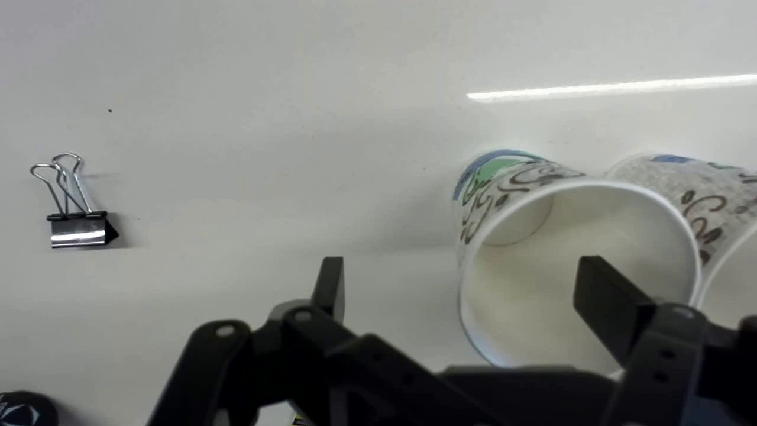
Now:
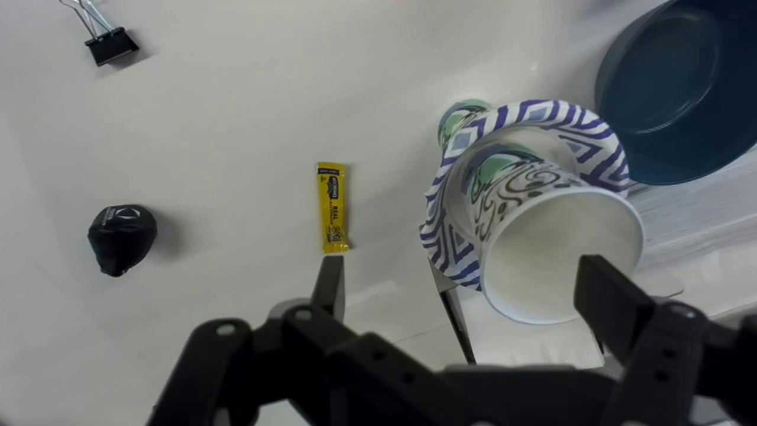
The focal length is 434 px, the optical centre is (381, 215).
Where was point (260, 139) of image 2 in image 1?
hidden
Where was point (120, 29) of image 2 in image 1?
[102, 214]
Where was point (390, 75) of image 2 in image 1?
[421, 344]
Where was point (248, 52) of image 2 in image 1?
[256, 276]
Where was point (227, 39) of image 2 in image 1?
[234, 256]
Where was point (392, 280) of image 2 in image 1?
out of view
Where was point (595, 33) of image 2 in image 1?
hidden
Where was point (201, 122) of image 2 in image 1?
[166, 329]
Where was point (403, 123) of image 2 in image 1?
hidden
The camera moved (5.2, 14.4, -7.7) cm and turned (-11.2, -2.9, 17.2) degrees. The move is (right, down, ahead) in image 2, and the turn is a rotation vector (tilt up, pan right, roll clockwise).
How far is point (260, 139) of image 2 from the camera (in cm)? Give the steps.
Match in image 1: hidden, so can't triangulate
Depth by eye ≈ 41.3 cm
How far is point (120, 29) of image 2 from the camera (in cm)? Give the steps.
Match in image 1: (102, 214)
Lens distortion: small
With the camera's turn undone = (102, 214) rotated by (11.2, 2.9, -17.2) degrees = (131, 209)
Shift in y = 209 − 29 = 180 px
Pixels from centre = 209 − 215 = -6 px
Depth = (focal length × move down − pixels from centre × move ahead) / shift = (434 × 14.4 − (-6) × (-7.7)) / 180 = (6249.6 − 46.2) / 180 = 6203.4 / 180 = 34.5 cm
